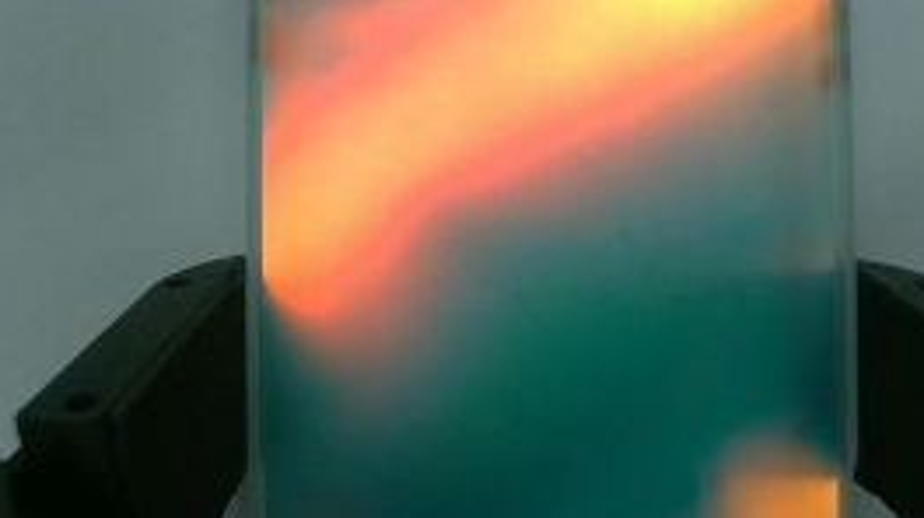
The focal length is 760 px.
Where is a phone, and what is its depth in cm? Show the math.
Location: (551, 267)
Endpoints: (257, 248), (848, 248)
Size in the image = 848 − 257 = 591 px
Physical size ≈ 6.7 cm
Depth = focal length × physical size ÷ size in the image = 760 × 6.7 ÷ 591 = 8.6 cm
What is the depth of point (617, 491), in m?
0.083
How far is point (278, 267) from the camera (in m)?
0.085
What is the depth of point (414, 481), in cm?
8.3
